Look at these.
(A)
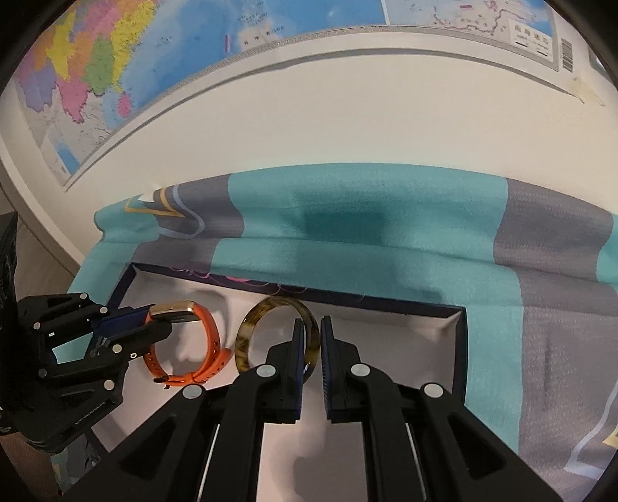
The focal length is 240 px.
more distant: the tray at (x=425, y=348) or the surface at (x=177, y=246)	surface at (x=177, y=246)
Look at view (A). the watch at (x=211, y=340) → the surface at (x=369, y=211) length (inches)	6
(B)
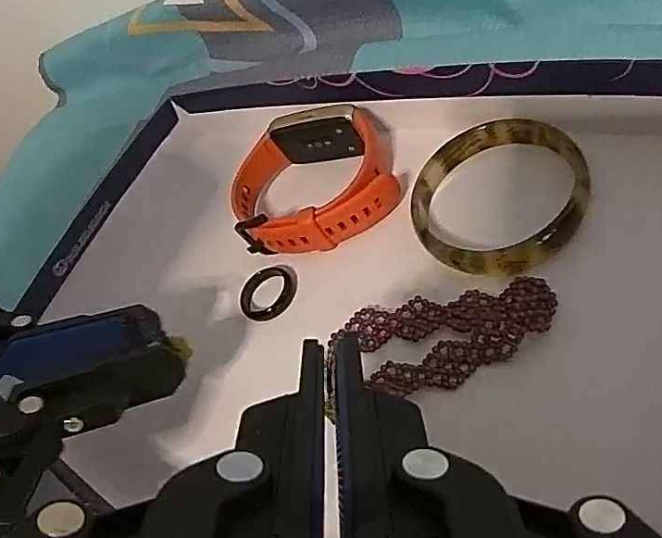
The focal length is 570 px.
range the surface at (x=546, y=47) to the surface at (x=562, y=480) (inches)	7
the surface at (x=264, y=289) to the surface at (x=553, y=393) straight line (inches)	5
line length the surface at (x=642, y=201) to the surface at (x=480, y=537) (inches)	5
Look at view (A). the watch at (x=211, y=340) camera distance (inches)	6
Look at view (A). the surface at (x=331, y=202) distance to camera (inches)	8
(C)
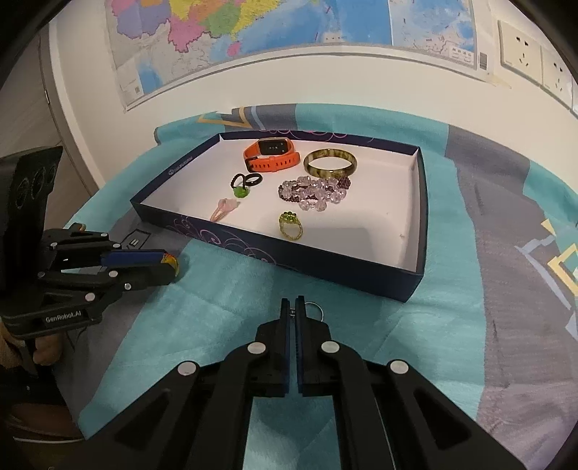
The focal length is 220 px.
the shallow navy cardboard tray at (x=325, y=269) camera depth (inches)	5
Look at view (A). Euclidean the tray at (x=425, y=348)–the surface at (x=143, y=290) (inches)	10
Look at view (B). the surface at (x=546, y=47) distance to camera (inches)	9
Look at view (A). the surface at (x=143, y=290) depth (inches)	8
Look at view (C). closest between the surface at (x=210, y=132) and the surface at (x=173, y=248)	surface at (x=173, y=248)
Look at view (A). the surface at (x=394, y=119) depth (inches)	6
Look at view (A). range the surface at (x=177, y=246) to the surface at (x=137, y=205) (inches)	6
